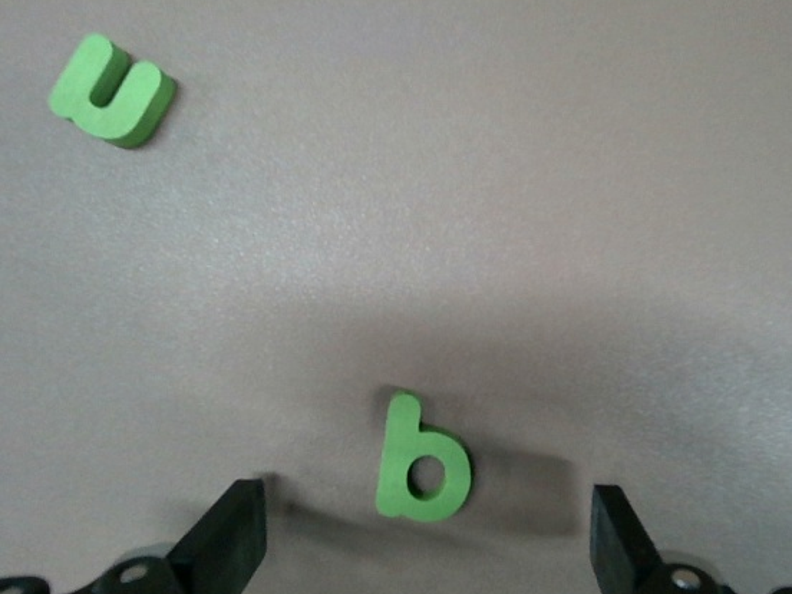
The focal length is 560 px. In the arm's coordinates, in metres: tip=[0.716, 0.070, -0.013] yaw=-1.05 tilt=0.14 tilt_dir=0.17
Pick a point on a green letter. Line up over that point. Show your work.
Green letter: at (409, 441)
Going straight down, the gripper lands at: (428, 510)
Error right in the picture ≈ -0.003 m
Error up in the picture ≈ 0.025 m
Picture right, in the arm's axes = (cos(yaw), sin(yaw)) = (cos(-1.05), sin(-1.05)) = (0.498, -0.867)
Picture up, in the arm's axes = (-sin(yaw), cos(yaw)) = (0.867, 0.498)
Move = error right × picture right + error up × picture up = -0.003 × (0.498, -0.867) + 0.025 × (0.867, 0.498) = (0.020, 0.015) m
Target = tip + move = (0.716, 0.070) + (0.020, 0.015) = (0.736, 0.085) m
Distance to move = √(0.020² + 0.015²) = 0.025 m
Already lined up (within 0.02 m)? 0.025 ≥ 0.02, so no
